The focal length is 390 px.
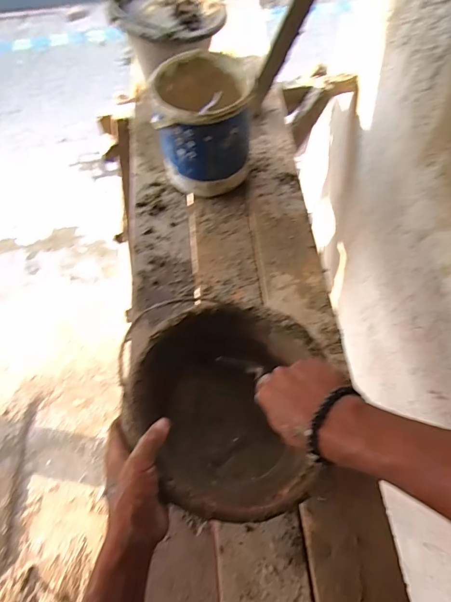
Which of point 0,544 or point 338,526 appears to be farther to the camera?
point 0,544

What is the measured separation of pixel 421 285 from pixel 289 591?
70.0 cm

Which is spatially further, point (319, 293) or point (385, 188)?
point (385, 188)

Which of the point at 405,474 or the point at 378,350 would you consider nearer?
the point at 405,474

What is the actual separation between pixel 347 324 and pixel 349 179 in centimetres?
48.6

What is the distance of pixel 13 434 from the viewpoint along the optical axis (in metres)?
2.49

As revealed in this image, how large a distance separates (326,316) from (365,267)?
0.61 m

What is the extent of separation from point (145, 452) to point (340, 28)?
2.60 meters

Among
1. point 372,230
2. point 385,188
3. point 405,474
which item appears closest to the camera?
point 405,474

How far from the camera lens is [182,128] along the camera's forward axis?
65.9 centimetres

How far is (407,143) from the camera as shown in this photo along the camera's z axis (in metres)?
0.90

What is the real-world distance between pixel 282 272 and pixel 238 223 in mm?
144

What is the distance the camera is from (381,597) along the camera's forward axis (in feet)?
1.59

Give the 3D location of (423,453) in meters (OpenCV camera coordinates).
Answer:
(0.131, 0.101, 0.256)

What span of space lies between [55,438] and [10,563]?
2.288 feet

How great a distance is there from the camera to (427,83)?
801mm

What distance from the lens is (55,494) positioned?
240.4cm

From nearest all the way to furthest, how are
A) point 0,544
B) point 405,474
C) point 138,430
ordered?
point 405,474 → point 138,430 → point 0,544

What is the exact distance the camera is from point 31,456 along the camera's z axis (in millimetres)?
2473

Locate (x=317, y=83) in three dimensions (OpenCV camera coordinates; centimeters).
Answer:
(25.3, -59.4, 105.5)

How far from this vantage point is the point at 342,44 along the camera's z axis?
7.330 ft

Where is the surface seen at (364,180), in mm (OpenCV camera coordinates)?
(407, -354, 1131)

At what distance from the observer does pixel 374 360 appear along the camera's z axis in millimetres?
1219
